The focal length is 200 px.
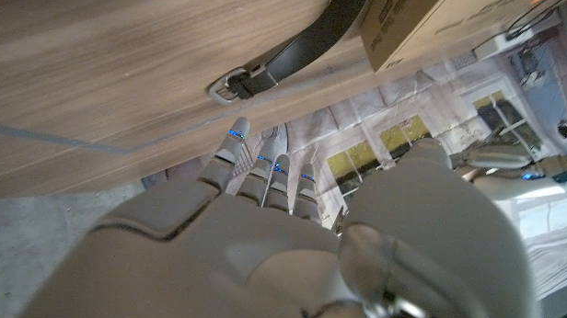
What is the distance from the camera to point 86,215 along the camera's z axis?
0.53 m

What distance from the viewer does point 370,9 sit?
25.3cm

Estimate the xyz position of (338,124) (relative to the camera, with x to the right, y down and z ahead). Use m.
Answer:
(0.187, -0.108, 0.697)

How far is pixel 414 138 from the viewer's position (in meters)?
0.66

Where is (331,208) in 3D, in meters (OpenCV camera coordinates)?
(0.157, 0.148, 0.657)

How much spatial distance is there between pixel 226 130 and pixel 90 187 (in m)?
0.37

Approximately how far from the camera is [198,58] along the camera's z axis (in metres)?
0.23

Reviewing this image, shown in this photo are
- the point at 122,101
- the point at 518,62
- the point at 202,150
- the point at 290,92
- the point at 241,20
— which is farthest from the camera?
the point at 518,62

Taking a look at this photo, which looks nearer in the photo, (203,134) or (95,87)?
(95,87)

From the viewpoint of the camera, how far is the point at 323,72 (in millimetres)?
403

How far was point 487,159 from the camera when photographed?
0.29 metres

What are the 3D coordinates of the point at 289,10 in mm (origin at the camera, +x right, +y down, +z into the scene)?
(6, -141, 213)

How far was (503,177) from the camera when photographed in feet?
0.96

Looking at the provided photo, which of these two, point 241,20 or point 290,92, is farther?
point 290,92

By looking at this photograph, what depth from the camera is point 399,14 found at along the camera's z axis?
21.0 centimetres

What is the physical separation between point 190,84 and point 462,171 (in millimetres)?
423

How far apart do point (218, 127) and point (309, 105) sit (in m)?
0.27

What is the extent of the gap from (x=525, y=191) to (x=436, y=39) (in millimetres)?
236

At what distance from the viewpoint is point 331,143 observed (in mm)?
688

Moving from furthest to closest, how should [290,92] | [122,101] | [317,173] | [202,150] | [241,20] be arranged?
[317,173], [202,150], [290,92], [122,101], [241,20]

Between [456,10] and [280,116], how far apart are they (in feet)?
1.37

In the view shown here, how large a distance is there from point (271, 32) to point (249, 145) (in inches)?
18.60

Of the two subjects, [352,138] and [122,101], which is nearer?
[122,101]
